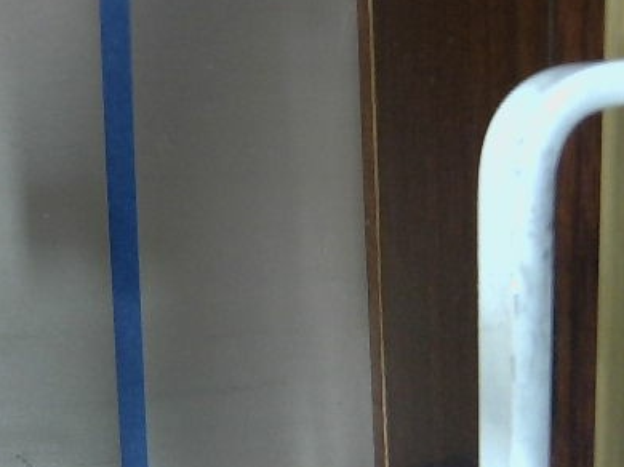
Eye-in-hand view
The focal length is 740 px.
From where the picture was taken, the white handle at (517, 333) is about 13.0 centimetres away.
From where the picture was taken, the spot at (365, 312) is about 29.7 centimetres away.
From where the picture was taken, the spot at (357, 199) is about 28.7 centimetres away.
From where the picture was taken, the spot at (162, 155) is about 26.2 centimetres away.
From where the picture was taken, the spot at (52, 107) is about 24.8 centimetres away.
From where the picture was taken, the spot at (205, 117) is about 26.5 centimetres away.
